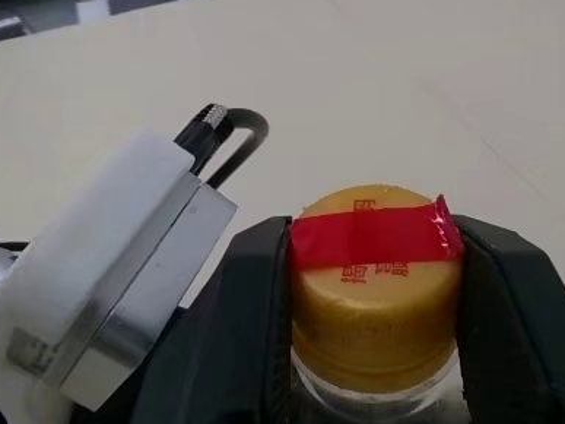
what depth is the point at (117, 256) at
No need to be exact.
approx. 10cm
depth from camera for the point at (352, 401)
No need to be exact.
approx. 10cm
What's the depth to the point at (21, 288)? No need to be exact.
approx. 10cm
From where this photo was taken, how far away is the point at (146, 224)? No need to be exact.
approx. 11cm
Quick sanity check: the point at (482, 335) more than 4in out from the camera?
no
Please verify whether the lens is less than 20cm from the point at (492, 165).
no
